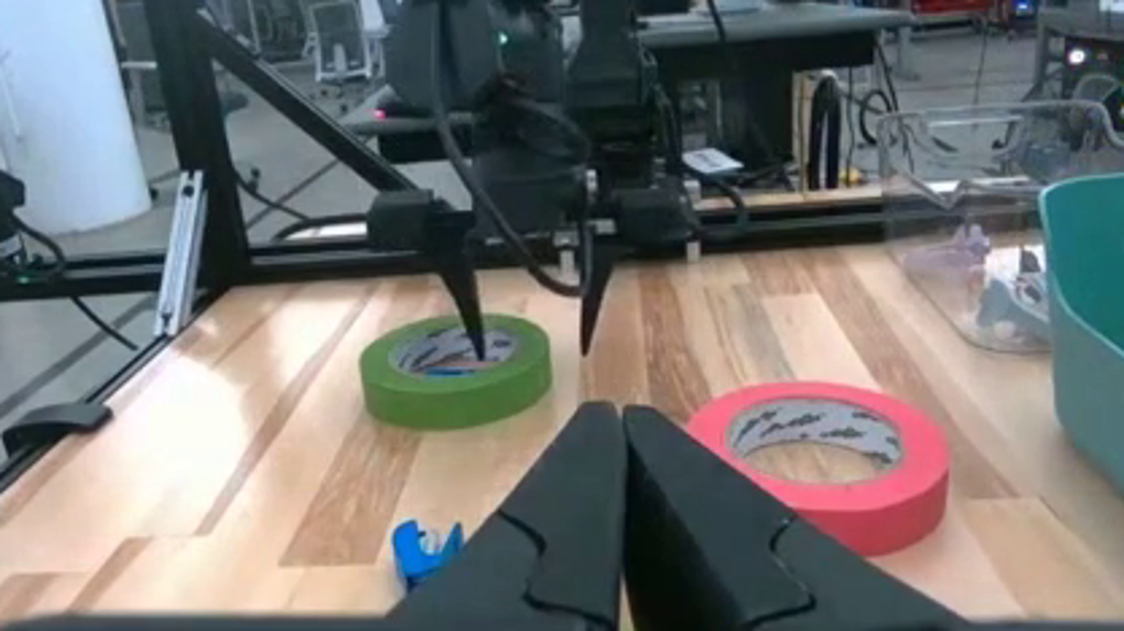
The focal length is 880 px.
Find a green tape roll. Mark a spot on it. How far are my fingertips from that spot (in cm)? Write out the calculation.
Where the fingertips would meet: pixel (624, 437), depth ≈ 10.9 cm
Green tape roll: pixel (438, 389), depth ≈ 50.5 cm
Ahead = object depth - fingertip depth = 50.5 - 10.9 = 39.6 cm
Right of the fingertips ≈ -6.9 cm
Down from the fingertips ≈ 4.0 cm
Total distance = √(ahead² + right² + down²) = √(39.6² + (-6.9)² + 4.0²) = 40.4 cm
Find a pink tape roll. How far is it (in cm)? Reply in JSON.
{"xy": [880, 513], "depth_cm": 36.0}
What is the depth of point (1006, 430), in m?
0.446
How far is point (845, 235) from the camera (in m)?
0.742
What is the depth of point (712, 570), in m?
0.065
